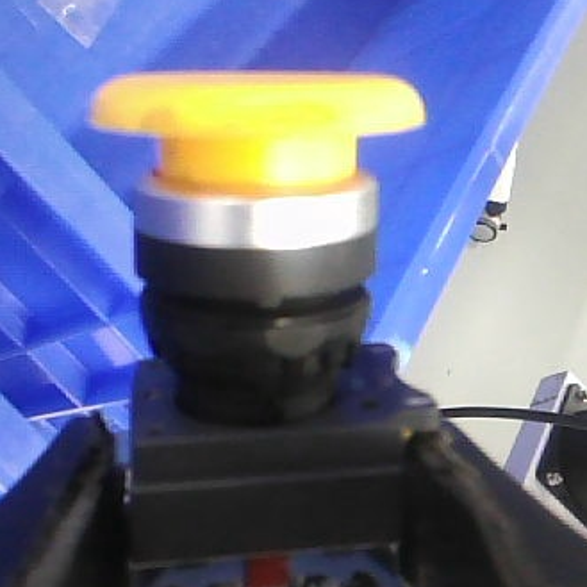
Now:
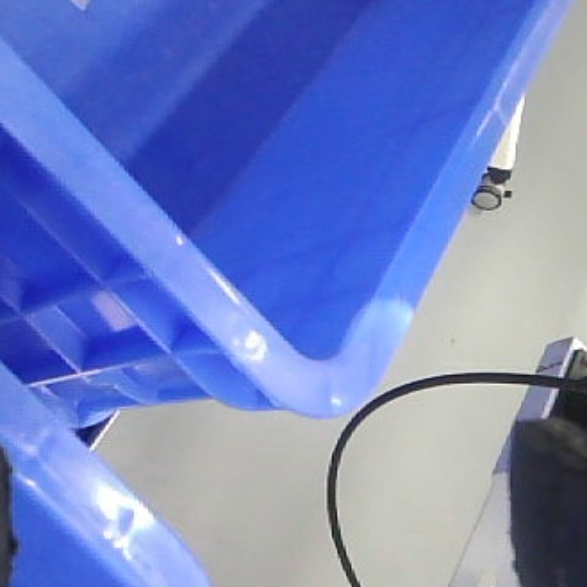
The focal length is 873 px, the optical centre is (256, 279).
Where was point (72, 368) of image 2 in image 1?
[73, 402]
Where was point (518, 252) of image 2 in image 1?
[513, 284]
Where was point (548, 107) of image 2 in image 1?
[543, 141]
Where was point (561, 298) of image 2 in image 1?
[555, 331]
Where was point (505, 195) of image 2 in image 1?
[501, 227]
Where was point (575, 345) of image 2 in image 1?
[569, 379]
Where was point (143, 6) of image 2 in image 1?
[146, 43]
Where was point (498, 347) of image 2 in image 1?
[493, 378]
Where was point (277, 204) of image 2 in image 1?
hidden
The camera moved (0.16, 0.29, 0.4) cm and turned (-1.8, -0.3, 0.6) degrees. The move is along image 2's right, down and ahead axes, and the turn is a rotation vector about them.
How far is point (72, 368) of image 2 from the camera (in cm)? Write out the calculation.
In image 1: (73, 402)
Lens distortion: small
Without the rotation = (73, 402) rotated by (1.8, 0.3, -0.6) degrees = (80, 376)
Disparity in x = 80 - 72 = 8 px, too small to triangulate
Estimated depth: about 27.1 cm
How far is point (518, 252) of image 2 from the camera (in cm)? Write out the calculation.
In image 1: (513, 284)
Lens distortion: small
Without the rotation = (513, 284) rotated by (1.8, 0.3, -0.6) degrees = (518, 254)
Disparity in y = 254 - 252 = 2 px, too small to triangulate
Estimated depth: about 174.7 cm
